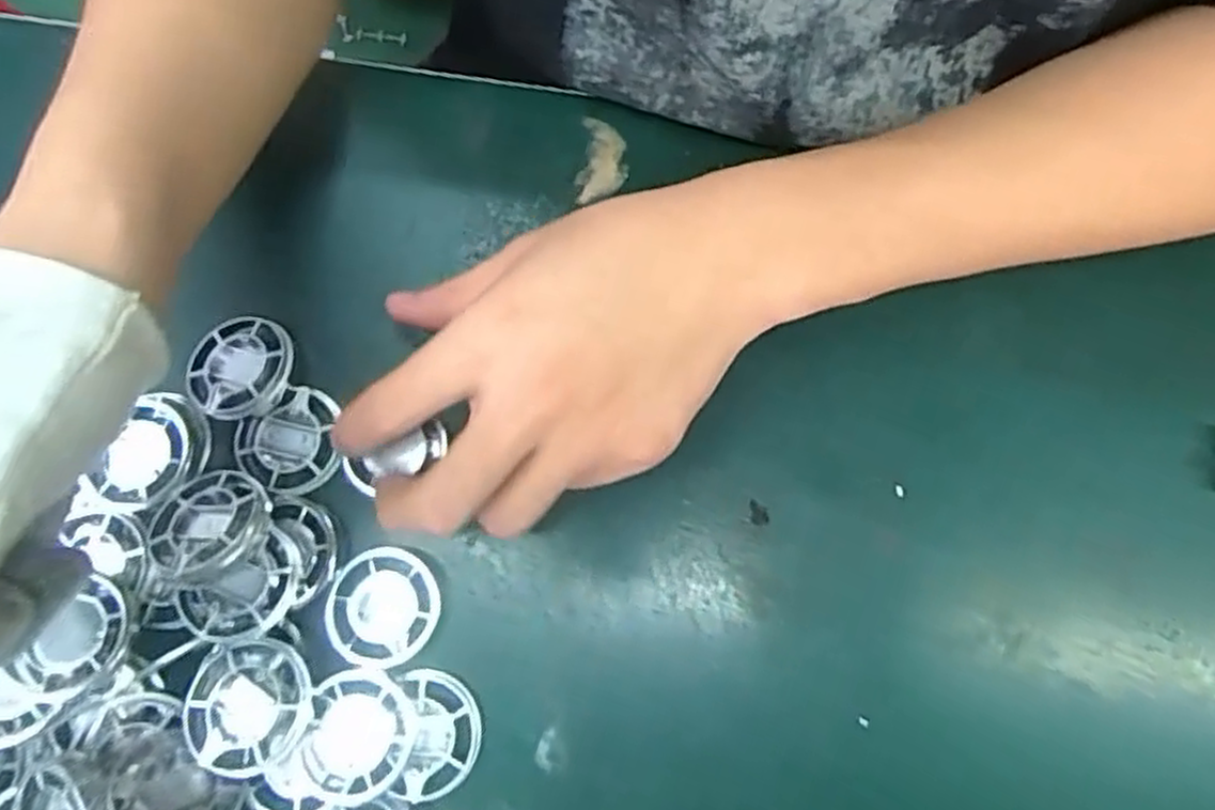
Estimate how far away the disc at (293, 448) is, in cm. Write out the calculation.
Endpoints: (291, 386), (290, 497)
Physical span ~ 4.1 cm
Span in pixels = sqrt((291 - 290)**2 + (497 - 386)**2) = 111 px
Focal length ~ 830 px
Distance = focal length * physical span / span in pixels = 830 * 4.1 / 111 = 30.7 cm
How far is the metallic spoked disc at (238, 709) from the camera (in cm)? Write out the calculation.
Endpoints: (249, 641), (249, 780)
Physical span ~ 4.4 cm
Span in pixels = 780 - 641 = 139 px
Distance = focal length * physical span / span in pixels = 830 * 4.4 / 139 = 26.3 cm
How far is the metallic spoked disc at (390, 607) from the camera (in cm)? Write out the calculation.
Endpoints: (385, 545), (384, 669)
Physical span ~ 4.3 cm
Span in pixels = sqrt((385 - 384)**2 + (669 - 545)**2) = 124 px
Distance = focal length * physical span / span in pixels = 830 * 4.3 / 124 = 28.8 cm
